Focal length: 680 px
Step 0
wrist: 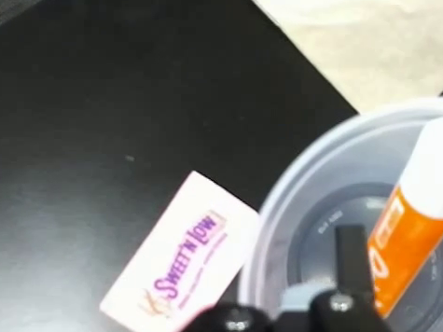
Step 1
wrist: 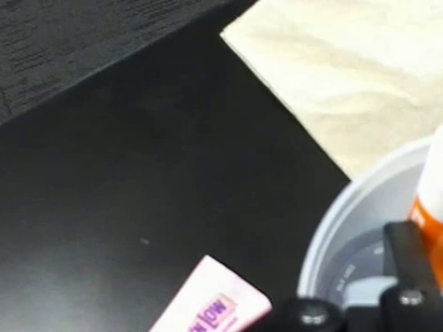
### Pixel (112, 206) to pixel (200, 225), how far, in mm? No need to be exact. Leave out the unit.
34

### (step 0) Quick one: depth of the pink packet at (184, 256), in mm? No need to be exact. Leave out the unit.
259

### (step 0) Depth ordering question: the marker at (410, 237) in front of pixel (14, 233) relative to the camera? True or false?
True

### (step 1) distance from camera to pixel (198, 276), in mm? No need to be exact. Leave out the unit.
265

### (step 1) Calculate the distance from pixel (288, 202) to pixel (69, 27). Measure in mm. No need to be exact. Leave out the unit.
1084

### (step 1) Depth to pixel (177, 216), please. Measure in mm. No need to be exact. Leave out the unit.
271

